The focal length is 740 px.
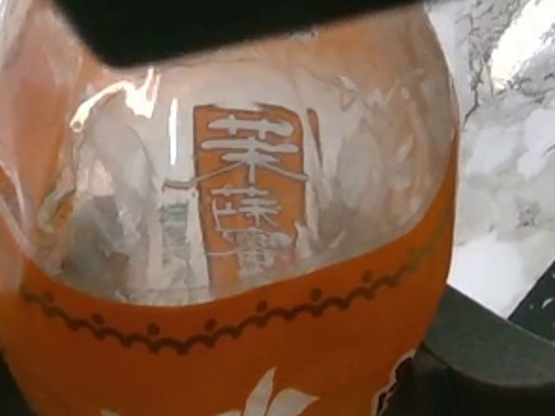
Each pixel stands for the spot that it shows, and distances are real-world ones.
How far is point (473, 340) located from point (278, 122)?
33 mm

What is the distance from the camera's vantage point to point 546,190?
290mm

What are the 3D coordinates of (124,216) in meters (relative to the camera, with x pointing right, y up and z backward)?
(-0.014, -0.001, -0.065)

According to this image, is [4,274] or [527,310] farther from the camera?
[527,310]

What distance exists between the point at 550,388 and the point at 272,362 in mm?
28

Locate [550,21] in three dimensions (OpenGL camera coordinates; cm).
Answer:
(10.4, 7.1, -27.7)

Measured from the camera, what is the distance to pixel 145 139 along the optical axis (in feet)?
0.217

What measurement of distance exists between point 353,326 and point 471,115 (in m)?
0.229

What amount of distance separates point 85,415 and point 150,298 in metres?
0.018

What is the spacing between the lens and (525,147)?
286mm

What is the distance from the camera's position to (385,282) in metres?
0.071

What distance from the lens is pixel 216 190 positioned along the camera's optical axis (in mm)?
66

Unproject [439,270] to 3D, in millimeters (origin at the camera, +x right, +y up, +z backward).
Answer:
(17, -7, -81)

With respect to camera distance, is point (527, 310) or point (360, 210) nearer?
point (360, 210)

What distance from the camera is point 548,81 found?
0.281 metres

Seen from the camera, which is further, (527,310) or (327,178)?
(527,310)

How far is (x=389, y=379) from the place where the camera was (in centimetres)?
7.7

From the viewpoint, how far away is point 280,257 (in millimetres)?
66

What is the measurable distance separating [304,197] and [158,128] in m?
0.015

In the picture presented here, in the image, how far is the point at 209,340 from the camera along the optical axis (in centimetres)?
6.5
